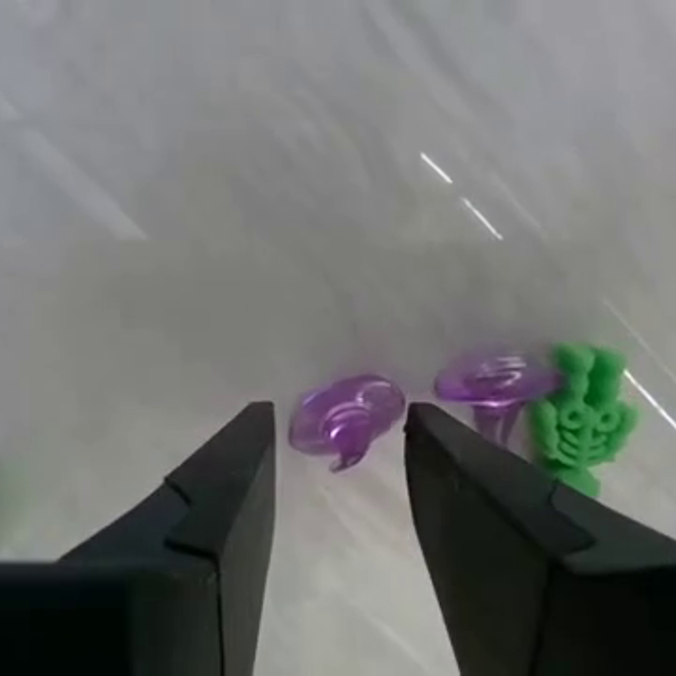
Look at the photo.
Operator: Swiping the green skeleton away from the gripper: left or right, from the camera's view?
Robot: right
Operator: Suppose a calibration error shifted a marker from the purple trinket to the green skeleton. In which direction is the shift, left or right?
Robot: right
